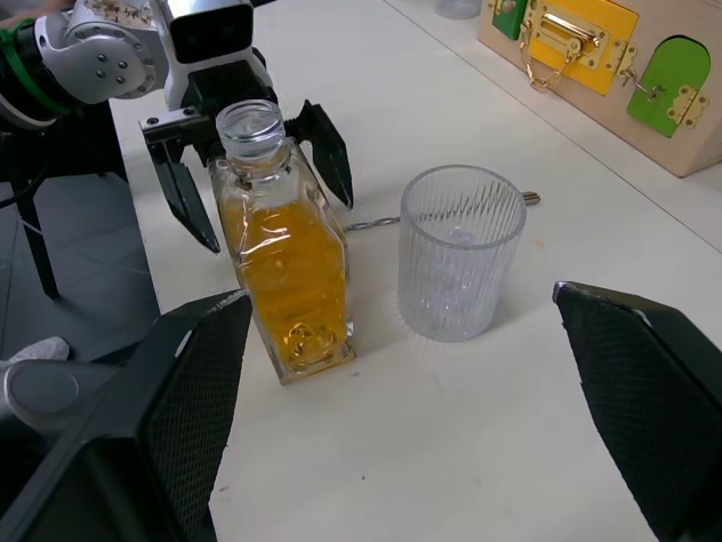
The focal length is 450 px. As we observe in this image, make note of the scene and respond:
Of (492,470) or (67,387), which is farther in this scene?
(67,387)

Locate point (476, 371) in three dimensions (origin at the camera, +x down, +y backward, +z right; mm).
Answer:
(63, -283, 73)

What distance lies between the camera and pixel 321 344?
0.27 meters

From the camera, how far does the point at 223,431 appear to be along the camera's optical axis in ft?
0.28

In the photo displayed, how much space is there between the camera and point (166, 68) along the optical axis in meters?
0.29

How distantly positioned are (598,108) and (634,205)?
0.12 meters

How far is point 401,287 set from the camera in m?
0.29

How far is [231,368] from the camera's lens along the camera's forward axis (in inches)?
3.46

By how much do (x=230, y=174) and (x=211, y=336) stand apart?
0.458ft

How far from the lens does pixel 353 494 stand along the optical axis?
0.24 metres

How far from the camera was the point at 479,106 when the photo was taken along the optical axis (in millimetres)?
469

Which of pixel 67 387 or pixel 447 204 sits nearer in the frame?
pixel 447 204

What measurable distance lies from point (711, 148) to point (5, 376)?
25.40 inches

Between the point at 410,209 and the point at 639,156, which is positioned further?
the point at 639,156

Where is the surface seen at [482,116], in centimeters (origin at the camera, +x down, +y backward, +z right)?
(-16.0, -45.9, 12.6)

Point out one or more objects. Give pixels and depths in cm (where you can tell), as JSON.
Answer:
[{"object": "glass", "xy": [459, 255]}, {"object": "square bottle", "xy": [287, 284], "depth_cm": 22.0}]

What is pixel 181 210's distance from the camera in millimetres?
238

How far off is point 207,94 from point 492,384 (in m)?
0.24
